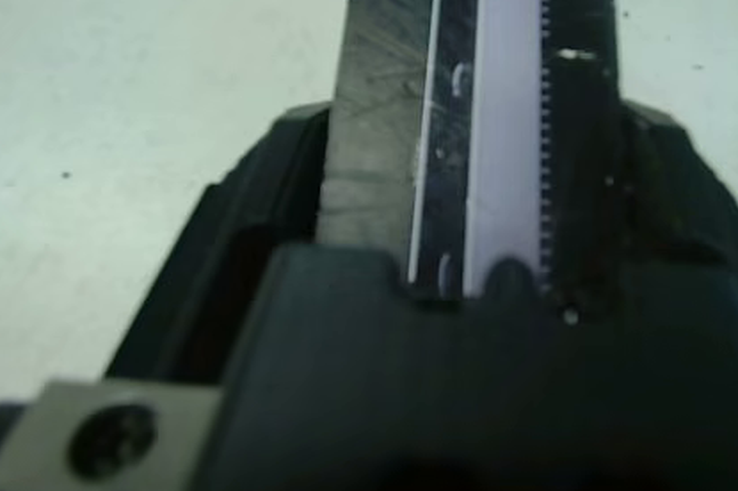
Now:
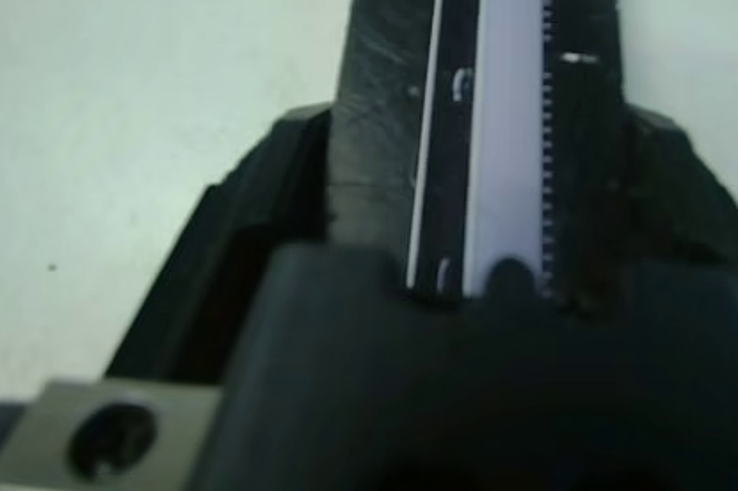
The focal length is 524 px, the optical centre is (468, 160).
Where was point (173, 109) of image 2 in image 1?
[241, 34]
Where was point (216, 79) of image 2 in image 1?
[275, 18]
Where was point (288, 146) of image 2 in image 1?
on the gripper
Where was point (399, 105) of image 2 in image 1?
moved
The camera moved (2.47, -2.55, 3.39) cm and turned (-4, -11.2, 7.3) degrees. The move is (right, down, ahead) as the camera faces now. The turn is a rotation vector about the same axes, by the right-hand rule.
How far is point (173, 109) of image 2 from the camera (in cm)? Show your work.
Same point in image 1: (241, 34)
Lens distortion: small
Without the rotation = (241, 34) rotated by (4, 11.2, -7.3) degrees = (336, 26)
Shift in x = 336 - 173 = 163 px
Pixels from centre = 336 - 468 = -132 px
Depth = (focal length * move right - pixels from centre * move ahead) / shift = (524 * 2.47 - (-132) * 3.39) / 163 = (1294.28 - (-447.48)) / 163 = 1741.76 / 163 = 10.7 cm
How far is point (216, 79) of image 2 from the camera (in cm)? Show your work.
Same point in image 1: (275, 18)
Lens distortion: small
Without the rotation = (275, 18) rotated by (4, 11.2, -7.3) degrees = (364, 5)
Shift in x = 364 - 216 = 148 px
Pixels from centre = 364 - 468 = -104 px
Depth = (focal length * move right - pixels from centre * move ahead) / shift = (524 * 2.47 - (-104) * 3.39) / 148 = (1294.28 - (-352.56)) / 148 = 1646.84 / 148 = 11.1 cm
